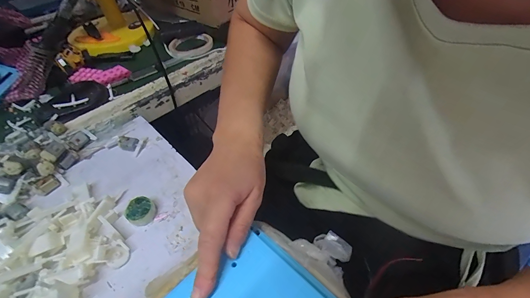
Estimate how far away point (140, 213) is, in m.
0.325
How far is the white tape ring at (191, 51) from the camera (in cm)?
61.2
